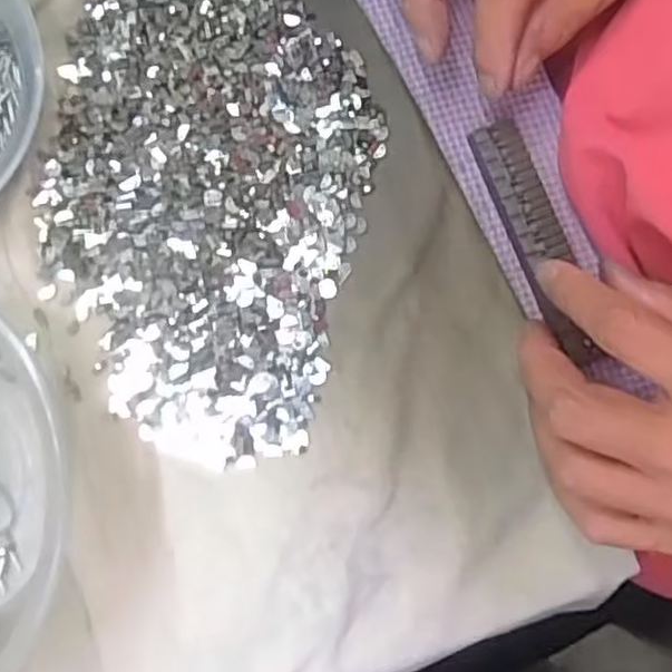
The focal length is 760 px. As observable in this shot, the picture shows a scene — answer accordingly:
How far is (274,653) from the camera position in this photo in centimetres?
27.6

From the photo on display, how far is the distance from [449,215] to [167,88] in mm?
120

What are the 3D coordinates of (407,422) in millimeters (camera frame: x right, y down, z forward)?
(26, 31, 287)

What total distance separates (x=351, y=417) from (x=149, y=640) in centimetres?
10.0

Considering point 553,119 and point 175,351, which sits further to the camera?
point 553,119

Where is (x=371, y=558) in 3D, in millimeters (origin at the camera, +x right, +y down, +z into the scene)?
(12, 76, 281)

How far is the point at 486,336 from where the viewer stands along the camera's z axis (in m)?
0.293

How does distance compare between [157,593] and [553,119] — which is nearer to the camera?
[157,593]

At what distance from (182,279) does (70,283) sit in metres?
0.043

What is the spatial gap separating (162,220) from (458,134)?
0.124 meters

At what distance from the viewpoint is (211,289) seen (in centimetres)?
27.9

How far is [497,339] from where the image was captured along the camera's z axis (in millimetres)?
293

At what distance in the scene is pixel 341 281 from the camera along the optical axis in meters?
0.290

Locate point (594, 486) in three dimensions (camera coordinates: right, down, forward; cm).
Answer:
(8.1, 4.6, 25.0)

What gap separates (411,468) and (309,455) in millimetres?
37

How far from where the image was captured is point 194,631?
27.4 cm

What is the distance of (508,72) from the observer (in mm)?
266

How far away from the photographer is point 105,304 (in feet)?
0.921

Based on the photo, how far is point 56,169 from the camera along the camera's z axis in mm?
284

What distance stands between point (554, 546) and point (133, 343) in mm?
171
